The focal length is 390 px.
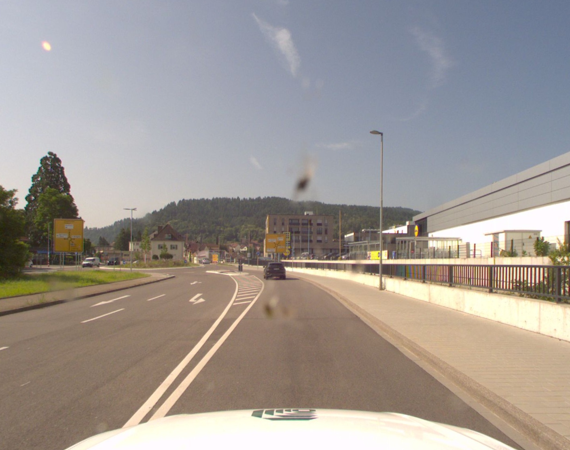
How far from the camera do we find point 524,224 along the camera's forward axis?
31.5 metres

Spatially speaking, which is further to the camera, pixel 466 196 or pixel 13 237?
pixel 466 196

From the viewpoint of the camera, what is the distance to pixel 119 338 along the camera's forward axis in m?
7.89

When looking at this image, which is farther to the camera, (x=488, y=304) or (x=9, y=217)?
(x=9, y=217)

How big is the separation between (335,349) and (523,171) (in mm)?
30917

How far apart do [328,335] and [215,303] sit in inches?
299

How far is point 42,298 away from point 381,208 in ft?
53.1

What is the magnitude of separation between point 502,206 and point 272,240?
33.0 m

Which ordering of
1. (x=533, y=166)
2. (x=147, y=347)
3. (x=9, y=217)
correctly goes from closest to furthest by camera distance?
(x=147, y=347) → (x=9, y=217) → (x=533, y=166)

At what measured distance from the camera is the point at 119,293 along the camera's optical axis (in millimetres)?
20779

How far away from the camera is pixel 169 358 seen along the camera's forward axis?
6106 mm

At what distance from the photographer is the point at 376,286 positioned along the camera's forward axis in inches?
875

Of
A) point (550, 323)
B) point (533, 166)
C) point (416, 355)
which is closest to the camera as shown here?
point (416, 355)

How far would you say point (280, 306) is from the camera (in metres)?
13.6

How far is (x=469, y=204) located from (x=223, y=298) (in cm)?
3354

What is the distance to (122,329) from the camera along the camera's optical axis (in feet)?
29.7

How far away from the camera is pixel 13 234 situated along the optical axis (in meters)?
27.5

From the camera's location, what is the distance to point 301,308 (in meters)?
12.8

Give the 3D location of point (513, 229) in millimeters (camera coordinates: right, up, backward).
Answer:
(18989, -477, -33082)

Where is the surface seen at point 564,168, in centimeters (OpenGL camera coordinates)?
(1844, 354, -2667)

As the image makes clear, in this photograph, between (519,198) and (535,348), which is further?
(519,198)

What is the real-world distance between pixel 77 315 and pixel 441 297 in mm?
11402

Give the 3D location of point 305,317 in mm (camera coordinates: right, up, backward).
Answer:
(580, -2612, -10983)
